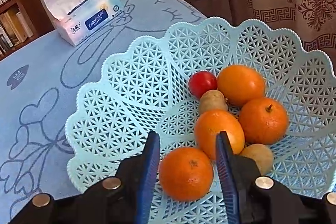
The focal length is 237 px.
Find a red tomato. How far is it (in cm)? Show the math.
Position in the image: (202, 84)
Edge pixels: (189, 90), (214, 75)
Apparent size = √((214 - 189)² + (90 - 75)²) = 29 px
Real size ≈ 2.8 cm
Distance from the camera = focal length × real size / apparent size = 237 × 2.8 / 29 = 22.9 cm
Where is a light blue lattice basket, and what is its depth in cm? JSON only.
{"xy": [127, 97], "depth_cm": 22.5}
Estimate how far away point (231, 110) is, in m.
0.208
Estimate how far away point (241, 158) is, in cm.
9.5
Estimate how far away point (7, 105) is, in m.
0.321
